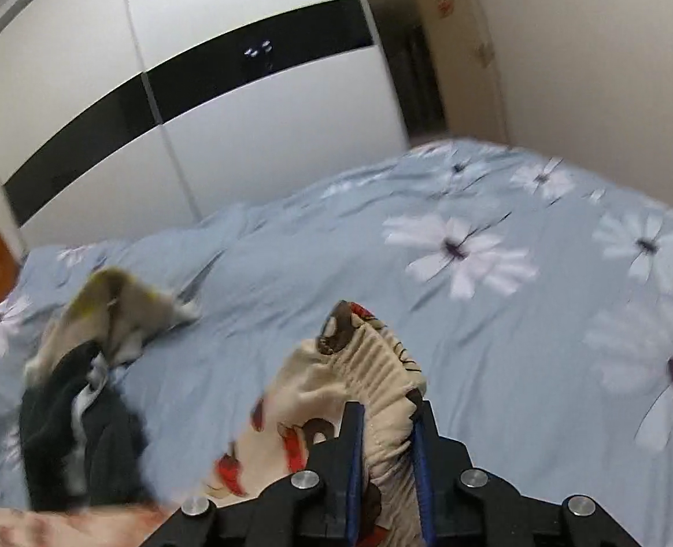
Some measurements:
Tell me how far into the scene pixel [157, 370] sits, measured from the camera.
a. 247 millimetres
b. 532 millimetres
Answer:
b
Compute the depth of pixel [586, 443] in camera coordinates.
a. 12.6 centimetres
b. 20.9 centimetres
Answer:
b
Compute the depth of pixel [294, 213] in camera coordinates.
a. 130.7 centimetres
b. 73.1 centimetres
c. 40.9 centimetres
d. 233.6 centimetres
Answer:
b
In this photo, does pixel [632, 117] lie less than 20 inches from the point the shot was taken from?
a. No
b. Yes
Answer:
a
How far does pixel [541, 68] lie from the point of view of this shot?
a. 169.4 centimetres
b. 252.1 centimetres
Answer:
a
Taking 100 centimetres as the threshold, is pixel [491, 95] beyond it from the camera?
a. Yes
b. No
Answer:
a
